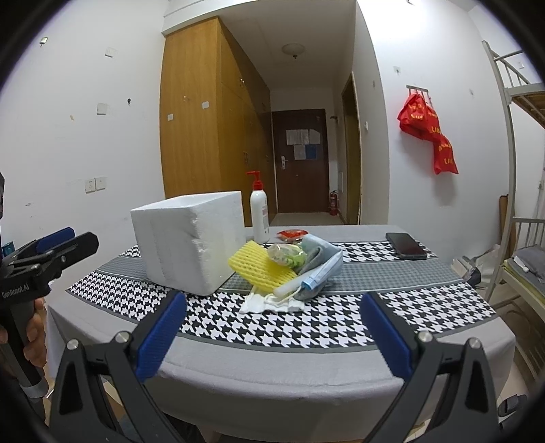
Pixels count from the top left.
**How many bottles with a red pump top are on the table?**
There is one.

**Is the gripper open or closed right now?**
It is open.

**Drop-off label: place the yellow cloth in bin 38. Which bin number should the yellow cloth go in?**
The yellow cloth should go in bin 38.

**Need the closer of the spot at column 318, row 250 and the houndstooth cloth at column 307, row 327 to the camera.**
houndstooth cloth

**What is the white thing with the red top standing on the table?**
It is a bottle with a red pump top.

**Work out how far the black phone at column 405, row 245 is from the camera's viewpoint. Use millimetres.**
453

